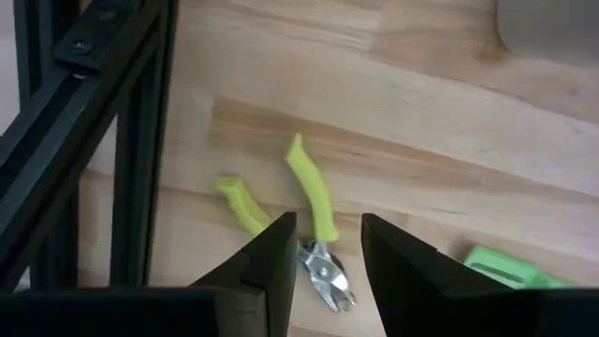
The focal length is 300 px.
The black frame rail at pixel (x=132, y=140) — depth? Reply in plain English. It's about 7.3in away.
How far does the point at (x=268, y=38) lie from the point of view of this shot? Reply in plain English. 7.0in from the camera.
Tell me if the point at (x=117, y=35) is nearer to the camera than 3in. no
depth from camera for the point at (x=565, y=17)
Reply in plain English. I'd estimate 6.5in.
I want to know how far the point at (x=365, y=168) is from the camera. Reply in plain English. Approximately 8.1in.
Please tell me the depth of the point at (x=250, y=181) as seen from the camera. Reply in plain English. Its depth is about 8.3in.
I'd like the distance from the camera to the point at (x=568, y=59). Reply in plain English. Estimated at 6.9in.
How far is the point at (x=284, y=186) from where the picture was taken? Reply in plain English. It's 8.4in away.
